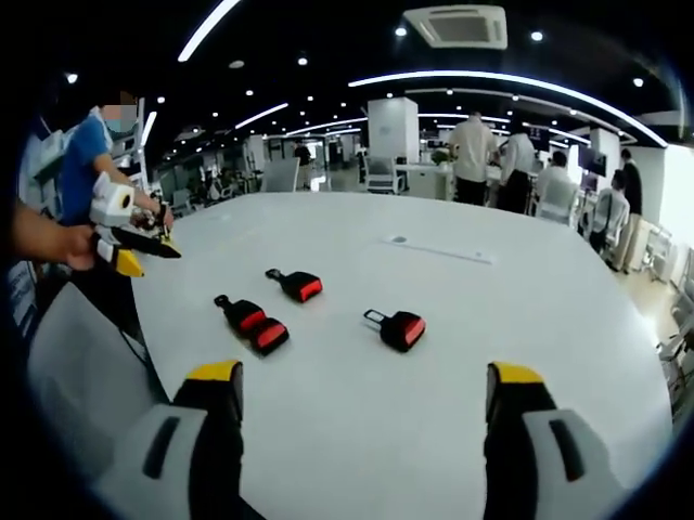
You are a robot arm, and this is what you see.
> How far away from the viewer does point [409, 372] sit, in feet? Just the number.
0.8
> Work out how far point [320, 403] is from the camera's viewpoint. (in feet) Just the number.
0.7
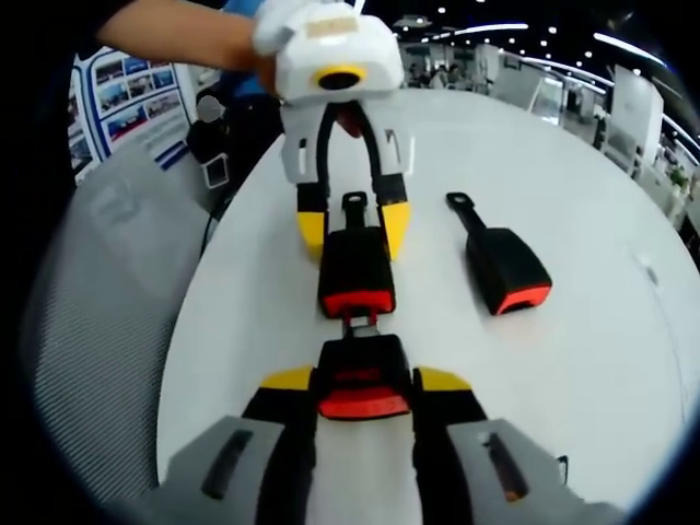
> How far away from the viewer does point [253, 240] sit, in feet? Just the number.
0.8
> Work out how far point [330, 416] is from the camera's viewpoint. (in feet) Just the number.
0.3
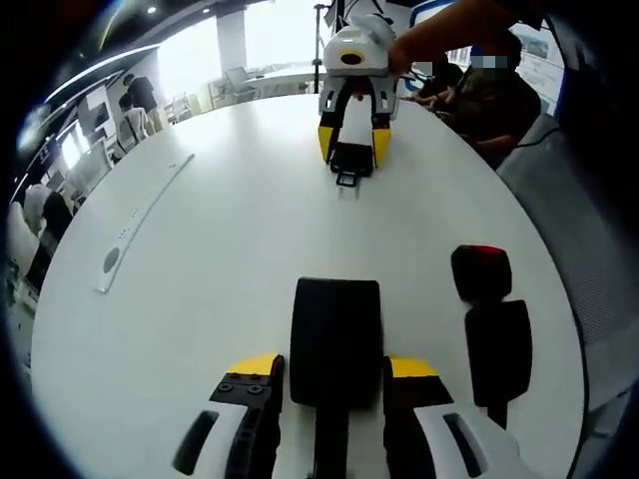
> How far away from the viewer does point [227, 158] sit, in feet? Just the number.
0.9
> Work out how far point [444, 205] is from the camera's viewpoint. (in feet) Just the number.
0.7
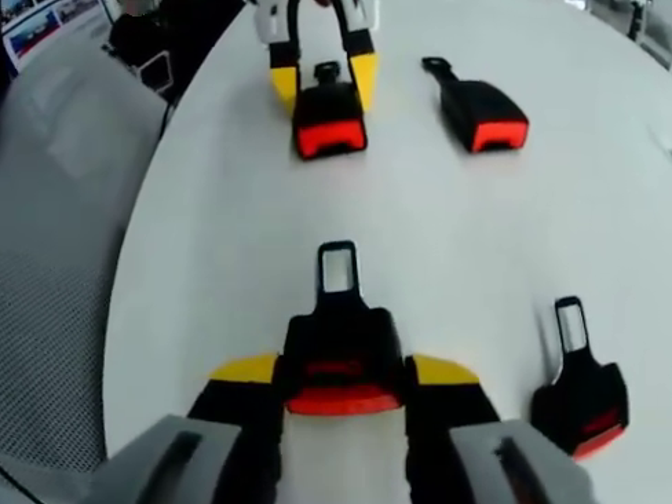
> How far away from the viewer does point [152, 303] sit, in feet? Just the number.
0.5
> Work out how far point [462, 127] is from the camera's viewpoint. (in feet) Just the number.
0.6
